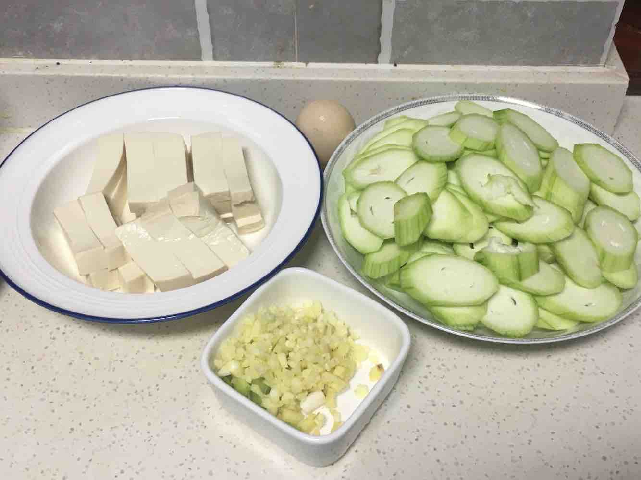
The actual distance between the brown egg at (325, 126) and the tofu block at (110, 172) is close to 15.3 cm.
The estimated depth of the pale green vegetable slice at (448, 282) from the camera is 55.6 cm.
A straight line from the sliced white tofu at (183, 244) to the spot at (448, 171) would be 17.7 cm long.
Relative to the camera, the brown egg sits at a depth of 66.2 cm.
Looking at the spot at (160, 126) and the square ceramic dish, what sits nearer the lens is the square ceramic dish.
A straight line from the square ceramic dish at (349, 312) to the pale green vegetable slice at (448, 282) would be 6.6 cm long.
